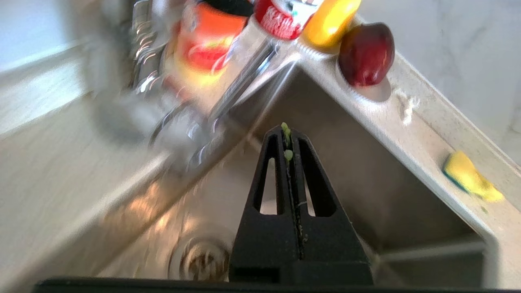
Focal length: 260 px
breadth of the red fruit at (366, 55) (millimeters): 80
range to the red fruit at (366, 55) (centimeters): 38.6
